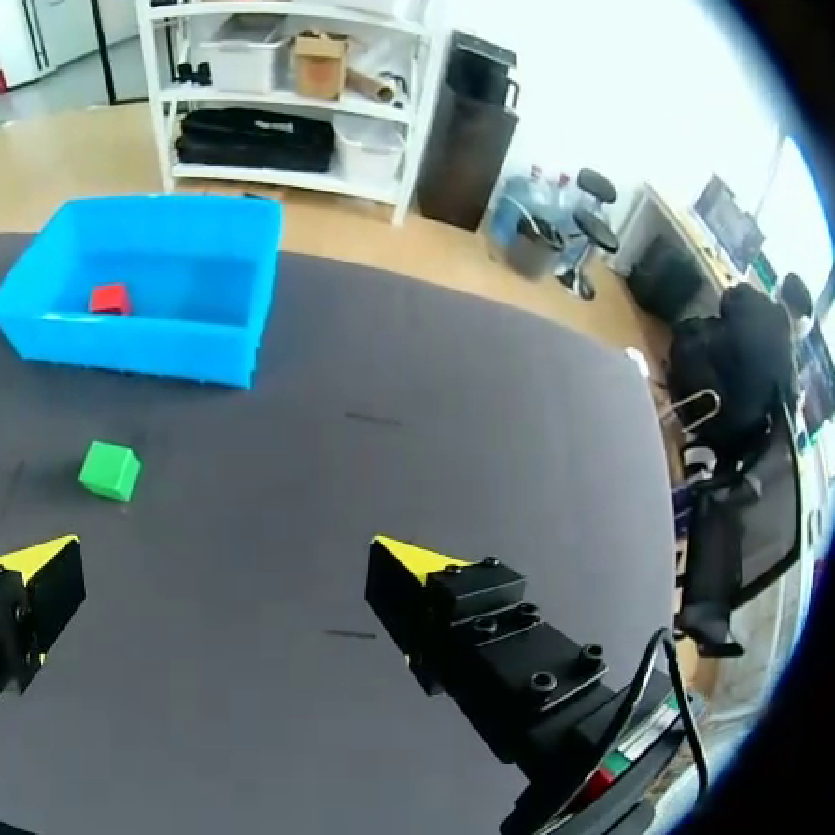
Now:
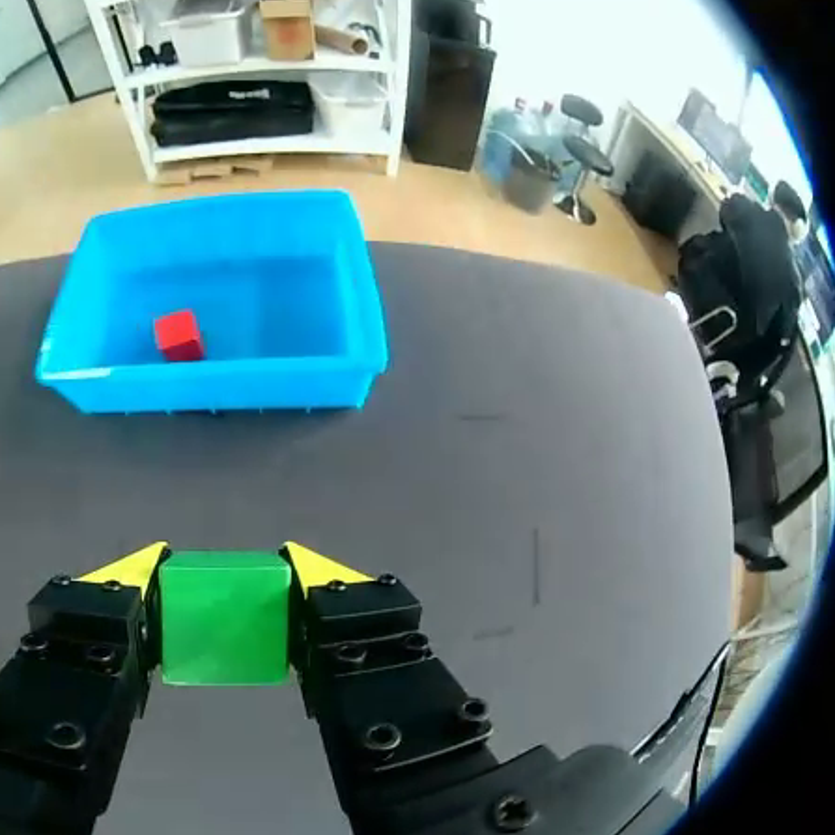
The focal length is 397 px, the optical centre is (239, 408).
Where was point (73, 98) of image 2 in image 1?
[114, 100]
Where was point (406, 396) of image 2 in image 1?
[298, 386]
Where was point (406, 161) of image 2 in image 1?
[414, 214]
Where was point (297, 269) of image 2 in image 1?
[232, 268]
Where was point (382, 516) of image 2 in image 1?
[247, 486]
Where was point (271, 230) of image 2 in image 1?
[213, 230]
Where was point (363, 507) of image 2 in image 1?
[231, 474]
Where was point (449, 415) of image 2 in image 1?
[338, 409]
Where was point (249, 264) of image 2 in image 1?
[191, 258]
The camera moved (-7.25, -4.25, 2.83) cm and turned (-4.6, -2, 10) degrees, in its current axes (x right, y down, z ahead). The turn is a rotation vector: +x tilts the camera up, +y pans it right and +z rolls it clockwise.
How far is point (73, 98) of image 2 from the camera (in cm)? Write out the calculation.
Match in image 1: (114, 100)
Lens distortion: too large to triangulate
Depth by eye ≈ 231.6 cm
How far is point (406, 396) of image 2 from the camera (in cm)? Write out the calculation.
Match in image 1: (298, 386)
Lens distortion: too large to triangulate
Depth by eye ≈ 27.7 cm
